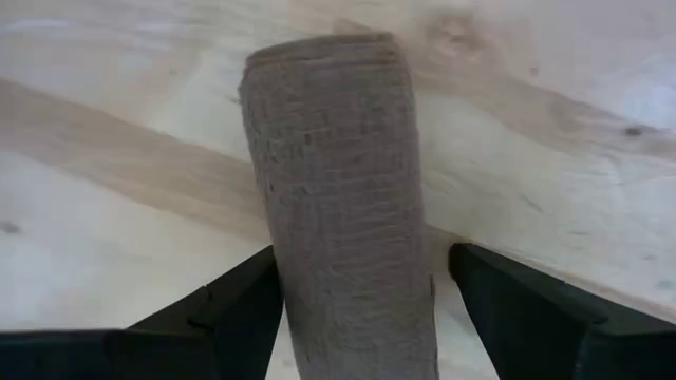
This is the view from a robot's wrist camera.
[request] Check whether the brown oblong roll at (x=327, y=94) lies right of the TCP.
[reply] Nope
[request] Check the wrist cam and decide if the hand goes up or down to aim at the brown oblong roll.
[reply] up
